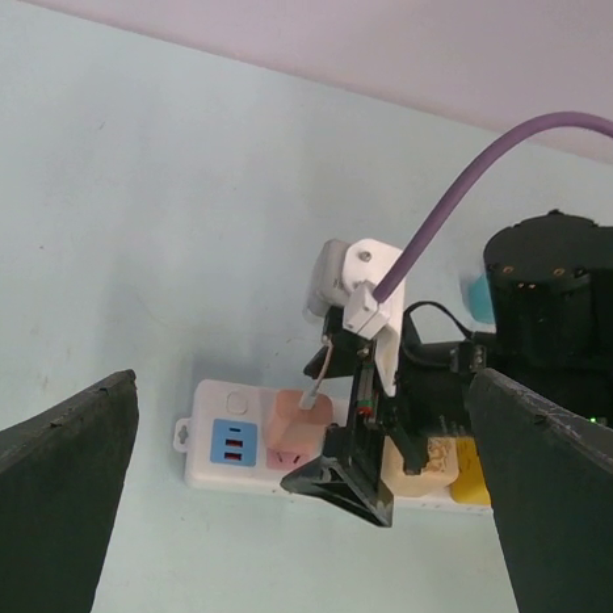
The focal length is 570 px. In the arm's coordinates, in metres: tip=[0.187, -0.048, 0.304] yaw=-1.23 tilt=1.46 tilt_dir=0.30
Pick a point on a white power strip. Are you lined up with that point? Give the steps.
White power strip: at (244, 469)
Spot straight below the gripper: (174, 572)
Error right in the picture ≈ 0.040 m
Error up in the picture ≈ 0.068 m
Picture right, in the arm's axes = (cos(yaw), sin(yaw)) = (cos(-1.23), sin(-1.23)) = (0.334, -0.942)
Picture up, in the arm's axes = (-sin(yaw), cos(yaw)) = (0.942, 0.334)
Move = error right · picture right + error up · picture up = 0.040 · (0.334, -0.942) + 0.068 · (0.942, 0.334) = (0.077, -0.015) m
Goal = tip + move = (0.187, -0.048) + (0.077, -0.015) = (0.264, -0.063) m
Length of the move = √(0.077² + (-0.015)²) = 0.078 m
Lined up (within 0.02 m)? 0.078 ≥ 0.02, so no
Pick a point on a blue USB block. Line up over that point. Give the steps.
Blue USB block: at (232, 433)
Spot straight below the gripper: (174, 572)
Error right in the picture ≈ 0.029 m
Error up in the picture ≈ 0.094 m
Picture right, in the arm's axes = (cos(yaw), sin(yaw)) = (cos(-1.23), sin(-1.23)) = (0.334, -0.942)
Picture up, in the arm's axes = (-sin(yaw), cos(yaw)) = (0.942, 0.334)
Move = error right · picture right + error up · picture up = 0.029 · (0.334, -0.942) + 0.094 · (0.942, 0.334) = (0.098, 0.004) m
Goal = tip + move = (0.187, -0.048) + (0.098, 0.004) = (0.285, -0.044) m
Length of the move = √(0.098² + 0.004²) = 0.098 m
Lined up already (within 0.02 m)? 0.098 ≥ 0.02, so no
